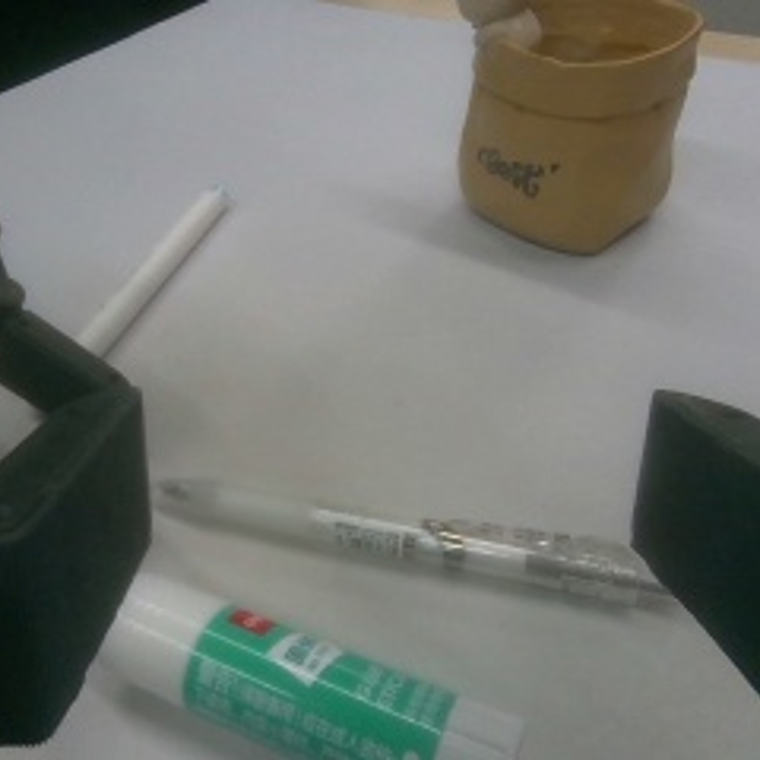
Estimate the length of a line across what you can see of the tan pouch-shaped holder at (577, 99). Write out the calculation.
Physical span ≈ 7.5 cm
Edges: (468, 101), (671, 135)
Span in the image = √((671 − 468)² + (135 − 101)²) = 206 px
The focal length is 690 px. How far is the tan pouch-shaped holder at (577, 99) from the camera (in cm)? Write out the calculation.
Depth = focal length × physical span ÷ span in the image = 690 × 7.5 ÷ 206 = 25.1 cm
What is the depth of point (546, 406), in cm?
22.3
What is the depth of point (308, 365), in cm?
25.2
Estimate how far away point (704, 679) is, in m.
0.16
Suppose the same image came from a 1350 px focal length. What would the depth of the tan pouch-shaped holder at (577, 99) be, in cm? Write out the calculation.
Depth = focal length × physical span ÷ span in the image = 1350 × 7.5 ÷ 206 = 49.2 cm
